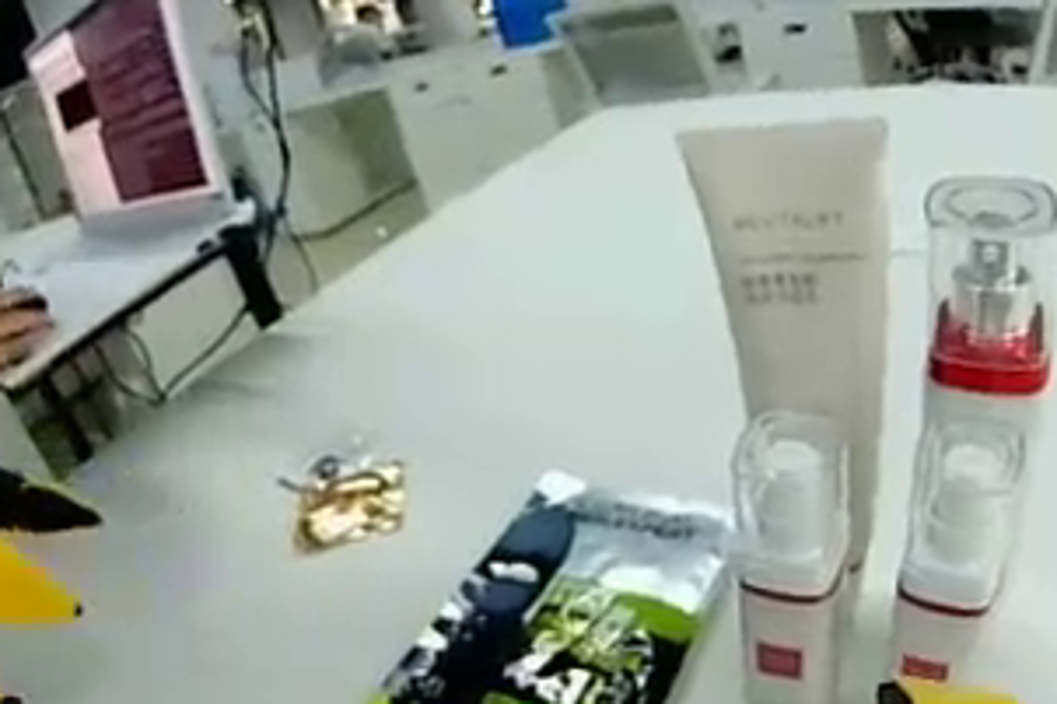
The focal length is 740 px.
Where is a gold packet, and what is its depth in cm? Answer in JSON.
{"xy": [344, 509], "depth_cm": 42.3}
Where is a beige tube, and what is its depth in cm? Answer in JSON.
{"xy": [789, 194], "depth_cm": 18.5}
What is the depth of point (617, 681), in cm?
26.2
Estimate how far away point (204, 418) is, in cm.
60.0
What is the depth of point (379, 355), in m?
0.602
